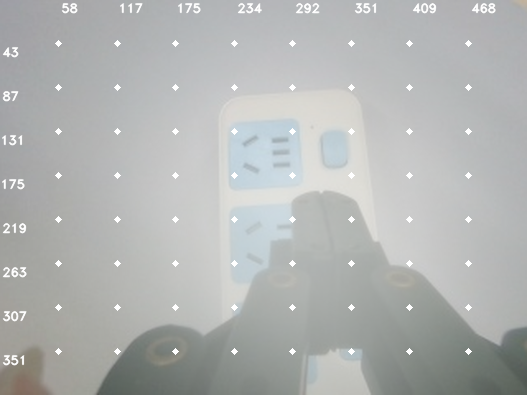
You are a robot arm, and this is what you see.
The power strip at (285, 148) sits 172 mm from the camera.
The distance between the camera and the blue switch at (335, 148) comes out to 172 mm.
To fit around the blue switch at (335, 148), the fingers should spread 14 mm.
